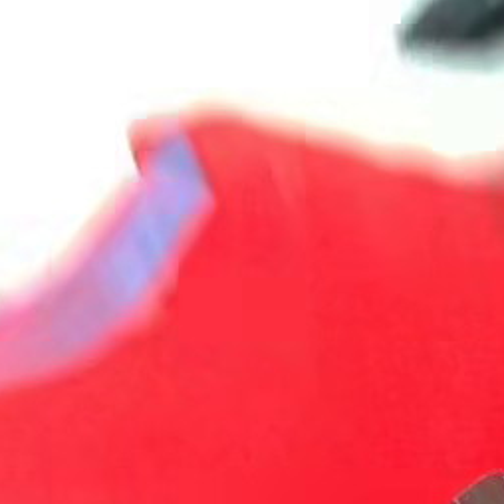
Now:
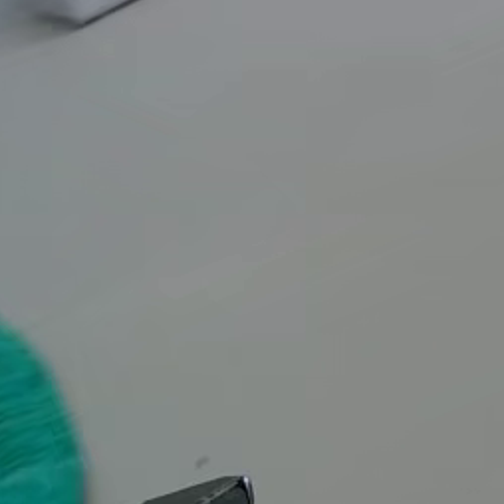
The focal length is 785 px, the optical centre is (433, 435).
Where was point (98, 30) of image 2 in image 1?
out of view
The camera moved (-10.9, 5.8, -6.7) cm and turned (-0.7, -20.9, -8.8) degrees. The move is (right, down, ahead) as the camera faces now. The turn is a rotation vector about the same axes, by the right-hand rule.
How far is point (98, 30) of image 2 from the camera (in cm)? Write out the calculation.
In image 1: out of view, so can't triangulate
Estimated depth ≈ 52.5 cm
